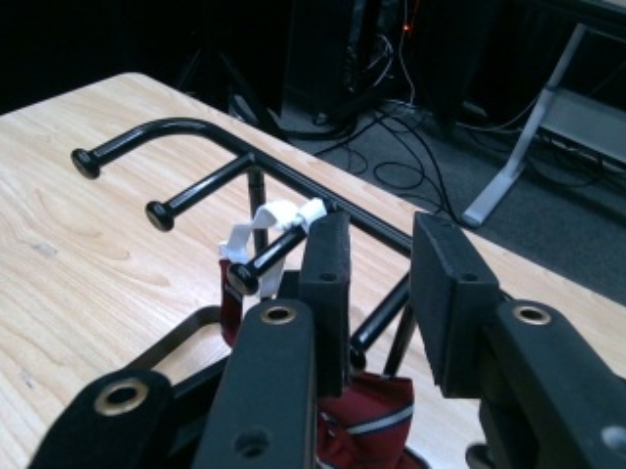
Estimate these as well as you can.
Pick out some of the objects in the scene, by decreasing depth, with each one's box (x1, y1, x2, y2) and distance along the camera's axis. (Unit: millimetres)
dark red fabric bag: [317, 373, 425, 469], 214 mm
white strap: [219, 197, 327, 297], 164 mm

